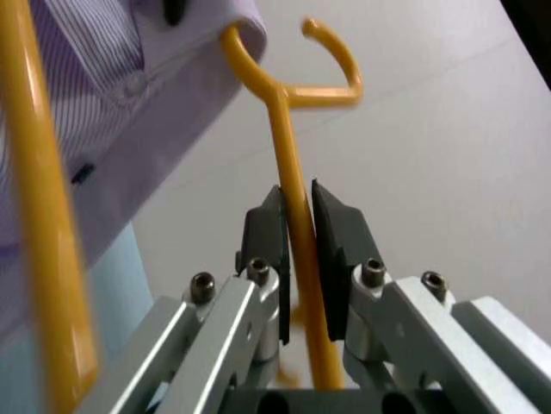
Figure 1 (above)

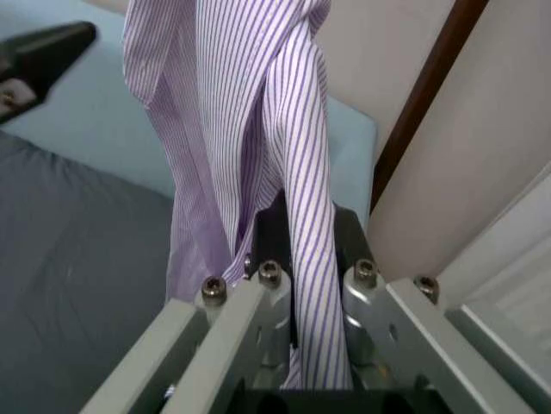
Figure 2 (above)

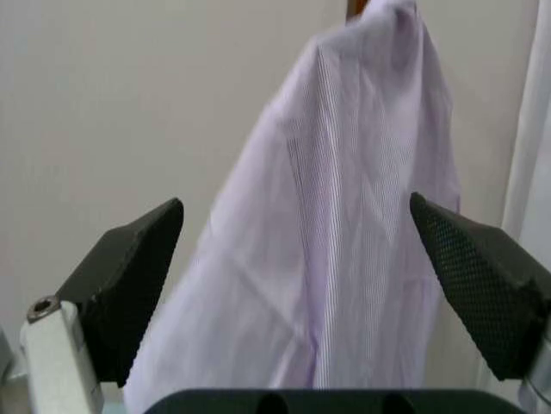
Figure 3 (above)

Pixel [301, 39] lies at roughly 0.519 m from the camera.
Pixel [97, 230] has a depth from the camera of 0.514 m.
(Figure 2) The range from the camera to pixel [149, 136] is 0.832 m.
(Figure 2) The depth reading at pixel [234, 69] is 0.131 m.
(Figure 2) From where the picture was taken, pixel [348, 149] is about 0.703 m away.
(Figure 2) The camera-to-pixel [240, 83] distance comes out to 0.130 m.
